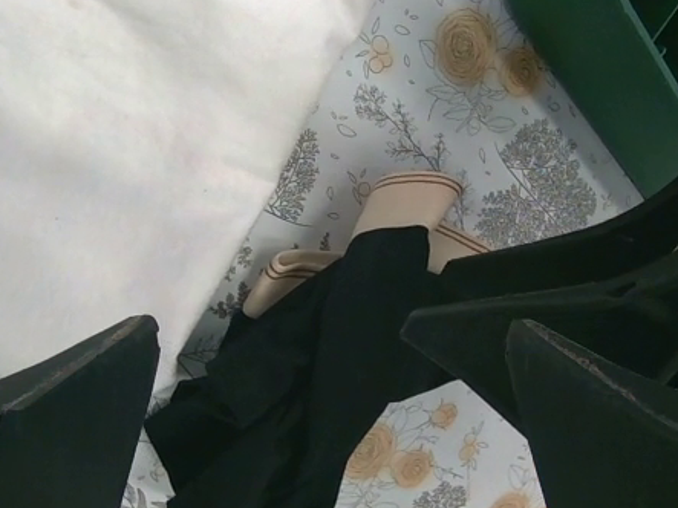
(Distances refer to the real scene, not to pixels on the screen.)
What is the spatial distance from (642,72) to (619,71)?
0.047ft

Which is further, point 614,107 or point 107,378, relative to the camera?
point 614,107

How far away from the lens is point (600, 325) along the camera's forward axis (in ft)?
0.620

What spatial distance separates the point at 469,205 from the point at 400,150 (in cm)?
5.8

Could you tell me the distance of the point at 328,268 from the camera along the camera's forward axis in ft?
0.961

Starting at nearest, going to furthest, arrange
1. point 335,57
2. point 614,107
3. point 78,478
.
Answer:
point 78,478, point 335,57, point 614,107

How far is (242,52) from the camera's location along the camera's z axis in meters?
0.248

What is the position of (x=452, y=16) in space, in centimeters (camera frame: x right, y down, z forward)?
(5.9, -12.3, 31.1)

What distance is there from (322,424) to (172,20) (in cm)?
18.0

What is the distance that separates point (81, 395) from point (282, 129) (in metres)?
0.178

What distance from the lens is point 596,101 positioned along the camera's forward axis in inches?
13.27

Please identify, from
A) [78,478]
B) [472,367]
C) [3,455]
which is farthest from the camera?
[472,367]

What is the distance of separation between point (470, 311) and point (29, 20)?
195mm

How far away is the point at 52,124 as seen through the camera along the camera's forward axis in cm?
23.3

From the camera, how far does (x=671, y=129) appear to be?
305 millimetres

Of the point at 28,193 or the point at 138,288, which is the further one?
the point at 138,288

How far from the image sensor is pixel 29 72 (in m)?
0.226

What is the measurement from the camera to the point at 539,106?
0.350 m

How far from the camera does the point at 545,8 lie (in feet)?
0.962

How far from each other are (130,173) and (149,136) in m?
0.017

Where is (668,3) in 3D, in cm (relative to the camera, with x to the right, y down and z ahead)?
(15.9, -12.1, 28.9)

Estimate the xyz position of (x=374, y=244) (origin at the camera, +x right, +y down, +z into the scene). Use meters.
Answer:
(0.015, -0.004, 0.262)

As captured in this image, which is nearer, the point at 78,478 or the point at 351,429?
the point at 78,478
